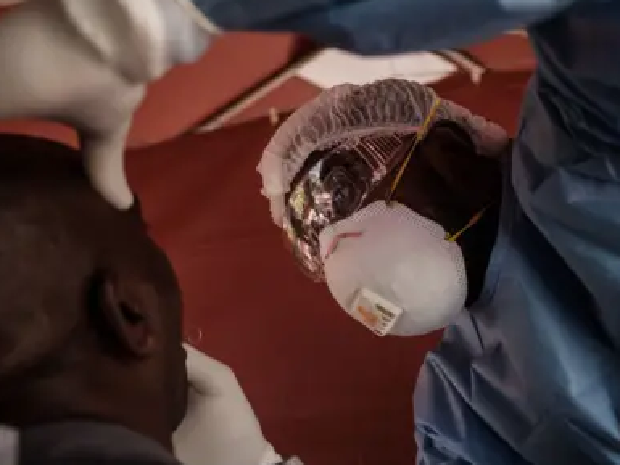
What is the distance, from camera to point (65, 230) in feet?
2.16

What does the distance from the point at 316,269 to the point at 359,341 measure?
1.25 ft

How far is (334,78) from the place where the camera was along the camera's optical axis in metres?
1.51

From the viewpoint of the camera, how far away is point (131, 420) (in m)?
0.67

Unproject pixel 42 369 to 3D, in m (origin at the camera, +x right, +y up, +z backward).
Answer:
(-0.16, -0.08, -0.65)

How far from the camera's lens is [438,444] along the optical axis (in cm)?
113

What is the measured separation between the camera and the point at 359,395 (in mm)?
1480

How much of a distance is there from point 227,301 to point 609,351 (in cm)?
78

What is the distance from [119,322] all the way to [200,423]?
38 centimetres

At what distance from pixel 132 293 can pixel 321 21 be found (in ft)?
0.74

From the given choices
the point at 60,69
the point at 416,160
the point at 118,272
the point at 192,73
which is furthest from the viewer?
the point at 192,73

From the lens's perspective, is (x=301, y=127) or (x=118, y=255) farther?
(x=301, y=127)

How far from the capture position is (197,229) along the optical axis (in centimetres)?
162

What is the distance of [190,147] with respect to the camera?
63.6 inches

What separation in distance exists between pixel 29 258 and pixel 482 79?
1024mm

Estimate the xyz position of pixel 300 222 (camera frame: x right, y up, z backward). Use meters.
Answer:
(-0.01, 0.01, -1.13)

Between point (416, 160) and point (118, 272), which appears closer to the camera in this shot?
point (118, 272)

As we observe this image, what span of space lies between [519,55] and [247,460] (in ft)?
2.58

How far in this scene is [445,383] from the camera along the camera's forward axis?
1128 millimetres

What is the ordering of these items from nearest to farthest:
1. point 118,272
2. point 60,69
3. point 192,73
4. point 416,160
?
point 60,69
point 118,272
point 416,160
point 192,73

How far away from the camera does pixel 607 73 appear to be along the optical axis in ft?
2.27

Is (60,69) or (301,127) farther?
(301,127)

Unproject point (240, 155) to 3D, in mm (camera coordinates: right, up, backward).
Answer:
(-105, 117, -1604)
